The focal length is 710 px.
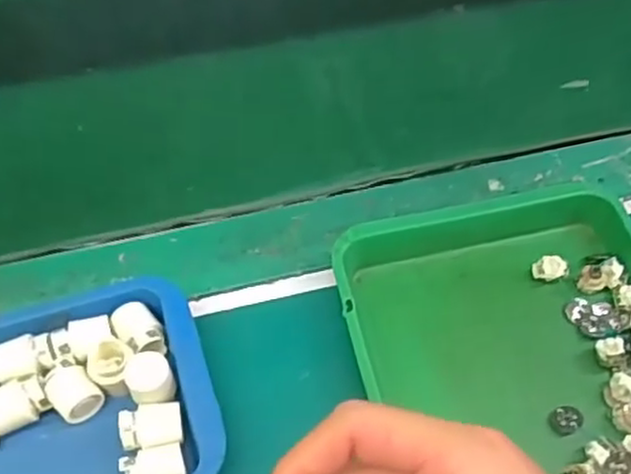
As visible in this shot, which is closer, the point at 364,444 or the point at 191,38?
the point at 364,444

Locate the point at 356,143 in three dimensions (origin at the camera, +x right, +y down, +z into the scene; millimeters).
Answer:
(27, -58, 455)

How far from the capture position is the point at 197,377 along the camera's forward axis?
1.099 feet

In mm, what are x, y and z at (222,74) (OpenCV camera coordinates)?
(-61, -107, 496)

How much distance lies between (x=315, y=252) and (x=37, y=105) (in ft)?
0.70

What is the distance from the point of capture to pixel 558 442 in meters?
0.32

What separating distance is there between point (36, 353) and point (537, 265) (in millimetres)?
256

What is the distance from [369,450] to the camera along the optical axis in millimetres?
232

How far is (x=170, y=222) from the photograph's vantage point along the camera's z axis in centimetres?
42.3

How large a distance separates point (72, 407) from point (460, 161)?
0.26m

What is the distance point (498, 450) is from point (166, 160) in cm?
30.0

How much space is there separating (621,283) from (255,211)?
208mm

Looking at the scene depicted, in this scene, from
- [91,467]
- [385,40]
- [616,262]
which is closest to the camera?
[91,467]

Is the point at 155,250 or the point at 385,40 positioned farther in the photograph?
the point at 385,40

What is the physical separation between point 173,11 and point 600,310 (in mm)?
366

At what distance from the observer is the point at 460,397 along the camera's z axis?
0.34m

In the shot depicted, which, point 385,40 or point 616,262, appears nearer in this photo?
point 616,262

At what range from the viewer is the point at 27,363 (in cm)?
34.7

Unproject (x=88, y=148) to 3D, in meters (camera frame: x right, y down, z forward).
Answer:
(-0.138, -0.053, 0.460)

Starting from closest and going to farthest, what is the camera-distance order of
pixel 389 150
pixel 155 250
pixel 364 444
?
pixel 364 444
pixel 155 250
pixel 389 150

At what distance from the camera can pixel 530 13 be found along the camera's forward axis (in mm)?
519

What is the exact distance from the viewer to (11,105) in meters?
0.48

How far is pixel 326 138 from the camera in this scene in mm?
458
